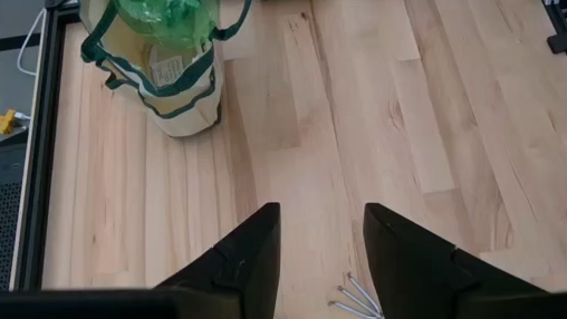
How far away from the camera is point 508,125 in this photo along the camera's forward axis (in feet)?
1.503

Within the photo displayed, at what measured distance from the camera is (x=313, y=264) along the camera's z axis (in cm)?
42.4

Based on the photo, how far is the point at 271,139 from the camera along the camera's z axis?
1.580ft

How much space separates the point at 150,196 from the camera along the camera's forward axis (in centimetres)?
47.1

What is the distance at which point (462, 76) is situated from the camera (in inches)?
19.15

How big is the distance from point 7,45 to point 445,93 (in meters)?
1.953

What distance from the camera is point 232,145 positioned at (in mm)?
484

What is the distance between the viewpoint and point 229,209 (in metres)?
0.456

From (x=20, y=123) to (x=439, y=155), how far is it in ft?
5.432

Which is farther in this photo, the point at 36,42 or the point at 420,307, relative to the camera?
the point at 36,42

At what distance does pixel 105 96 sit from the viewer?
52.8 centimetres

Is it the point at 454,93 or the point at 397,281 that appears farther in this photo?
the point at 454,93

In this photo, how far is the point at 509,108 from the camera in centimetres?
46.6

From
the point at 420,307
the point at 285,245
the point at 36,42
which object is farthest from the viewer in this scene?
the point at 36,42

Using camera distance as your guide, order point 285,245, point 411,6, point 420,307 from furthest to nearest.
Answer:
point 411,6 → point 285,245 → point 420,307

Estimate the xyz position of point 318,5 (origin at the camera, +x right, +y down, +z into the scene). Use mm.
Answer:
(54, -235, 547)

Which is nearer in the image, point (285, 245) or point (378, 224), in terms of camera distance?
point (378, 224)

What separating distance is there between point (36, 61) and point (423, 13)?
1.725m

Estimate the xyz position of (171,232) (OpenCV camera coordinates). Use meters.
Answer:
(-0.140, 0.091, 0.453)

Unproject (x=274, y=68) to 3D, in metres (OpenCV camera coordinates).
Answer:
(-0.013, -0.130, 0.517)

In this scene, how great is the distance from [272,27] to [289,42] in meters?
0.039

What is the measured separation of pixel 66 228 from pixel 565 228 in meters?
0.612

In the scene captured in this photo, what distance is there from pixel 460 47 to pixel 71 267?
1.941 ft
